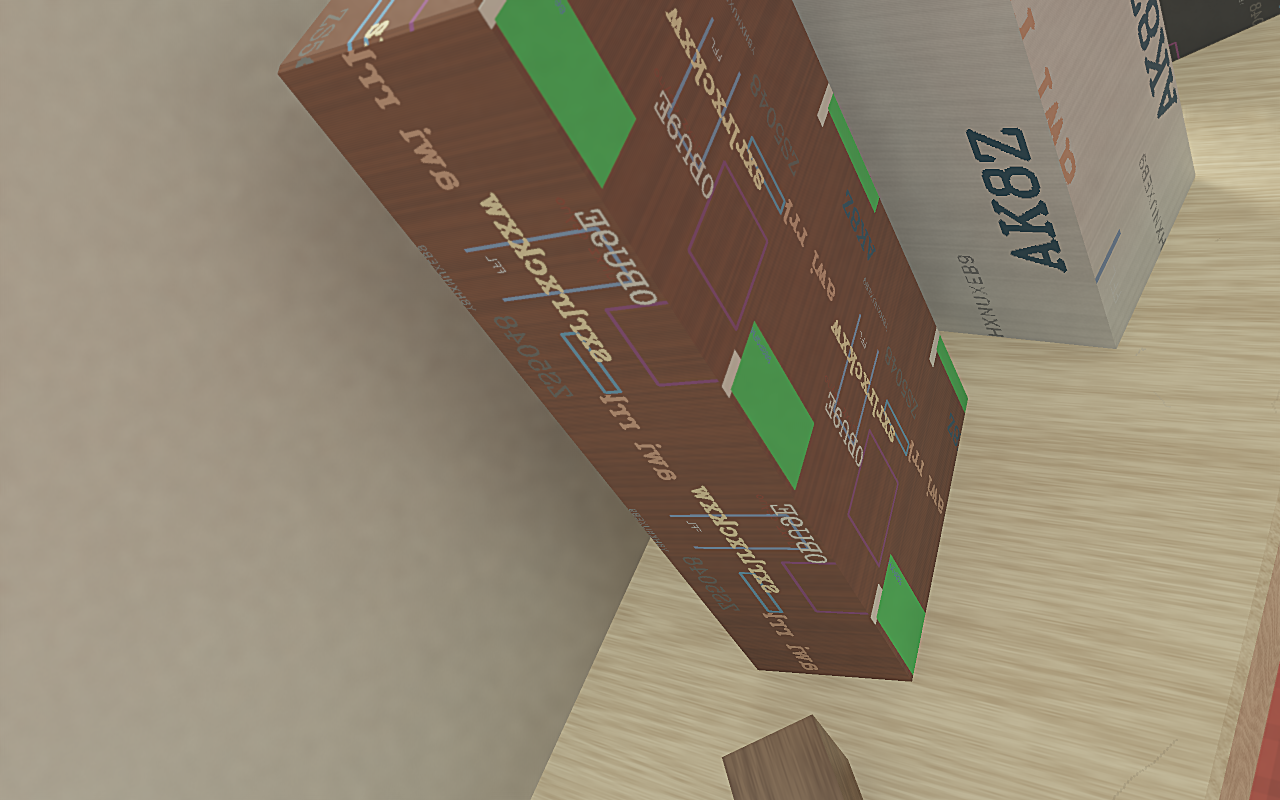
### which is nearer, the box @ column 676, row 286 or point column 424, row 614
box @ column 676, row 286

### Give me the depth of point column 1099, row 55. Use millimeters.
269

### Is point column 505, row 348 in excess of 500 mm from the lens? Write 1 for yes and 0 for no.
0

### What's the depth to point column 634, row 568? Use millimeters.
331

### From this vantage point, how far off is point column 1022, row 33? Use millimeters.
240

### What distance is there between point column 424, row 614 and point column 634, row 568? Use millimeters.
80

### Tell me how far into the scene point column 827, row 102 sits, measured from the camera. Use millimeters.
246

### From this vantage point, how far off is point column 1022, row 128? Use millimeters.
259

